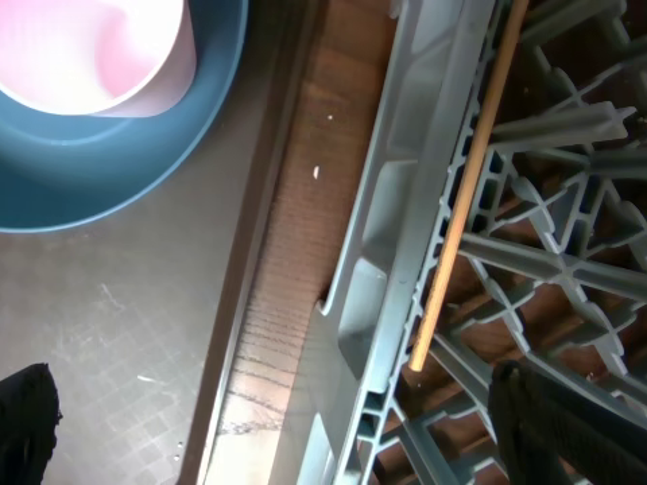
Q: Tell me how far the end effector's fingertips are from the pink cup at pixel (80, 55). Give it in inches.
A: approx 7.2 in
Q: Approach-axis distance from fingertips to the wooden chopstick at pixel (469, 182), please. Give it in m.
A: Roughly 0.133 m.
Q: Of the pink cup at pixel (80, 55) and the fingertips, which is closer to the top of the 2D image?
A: The pink cup at pixel (80, 55) is nearer the top of the 2D image than the fingertips.
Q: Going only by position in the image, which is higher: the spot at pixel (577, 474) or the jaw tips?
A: The jaw tips are higher in the image.
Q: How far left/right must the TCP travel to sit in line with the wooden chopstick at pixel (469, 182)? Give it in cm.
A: Maybe 9.9 cm to the right.
